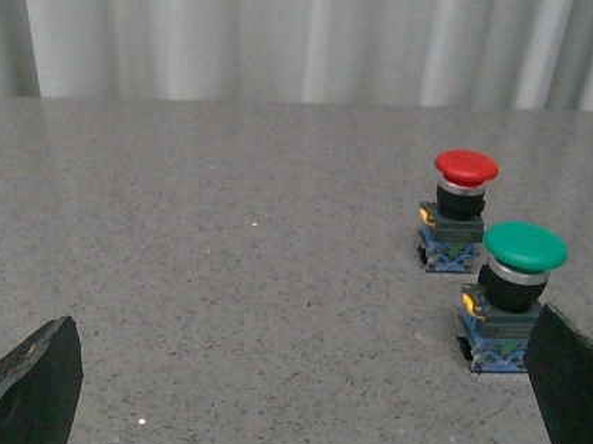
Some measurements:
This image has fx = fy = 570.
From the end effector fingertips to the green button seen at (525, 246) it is 0.214 m.
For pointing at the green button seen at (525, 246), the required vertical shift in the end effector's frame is down.
